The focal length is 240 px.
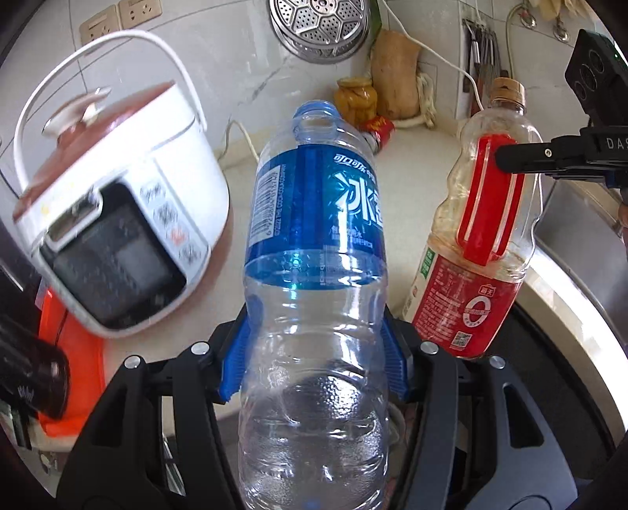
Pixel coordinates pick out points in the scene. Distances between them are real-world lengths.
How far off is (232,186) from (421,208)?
0.356 metres

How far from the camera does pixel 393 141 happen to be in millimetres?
506

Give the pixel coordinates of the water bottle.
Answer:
(314, 274)

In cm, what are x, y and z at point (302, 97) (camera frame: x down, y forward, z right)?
(-37.4, 53.4, -3.3)

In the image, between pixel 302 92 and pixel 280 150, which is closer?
pixel 280 150

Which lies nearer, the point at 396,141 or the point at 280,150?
the point at 280,150

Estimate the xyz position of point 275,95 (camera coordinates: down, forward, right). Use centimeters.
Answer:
(-36.6, 50.5, -9.9)

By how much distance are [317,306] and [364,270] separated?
0.023m

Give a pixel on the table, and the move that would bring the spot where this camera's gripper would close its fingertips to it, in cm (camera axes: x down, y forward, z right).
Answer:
[409, 165], offset (-19.1, 30.1, 18.3)

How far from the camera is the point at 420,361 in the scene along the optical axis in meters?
0.077

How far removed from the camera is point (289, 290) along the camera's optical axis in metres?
0.087

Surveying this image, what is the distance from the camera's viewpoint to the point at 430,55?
403mm

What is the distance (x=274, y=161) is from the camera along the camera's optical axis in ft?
0.375

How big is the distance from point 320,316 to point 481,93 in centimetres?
69.0

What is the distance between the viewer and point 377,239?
103 mm

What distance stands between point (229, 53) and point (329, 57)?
0.825 ft

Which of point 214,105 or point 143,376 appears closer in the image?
point 143,376

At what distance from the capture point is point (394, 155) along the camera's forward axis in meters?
0.462

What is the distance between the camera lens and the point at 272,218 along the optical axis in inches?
3.94
